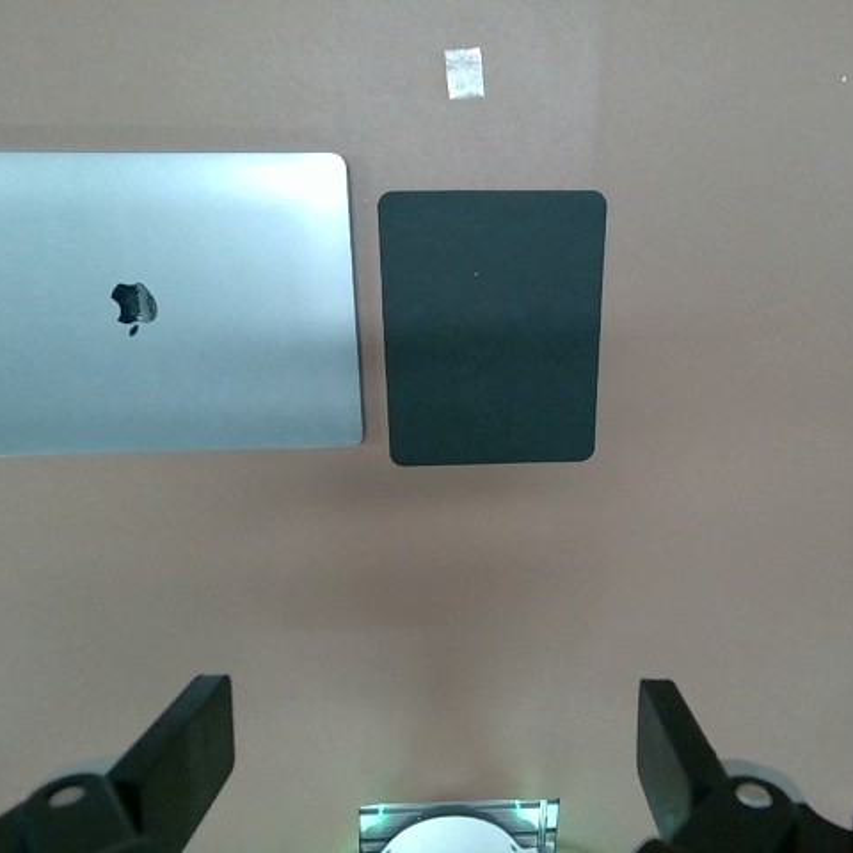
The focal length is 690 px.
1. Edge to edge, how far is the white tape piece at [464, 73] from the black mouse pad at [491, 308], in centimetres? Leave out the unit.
6.2
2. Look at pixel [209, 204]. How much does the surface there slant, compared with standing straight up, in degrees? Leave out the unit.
89
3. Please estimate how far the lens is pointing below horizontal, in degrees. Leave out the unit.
71
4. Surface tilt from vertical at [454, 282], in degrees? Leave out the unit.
90
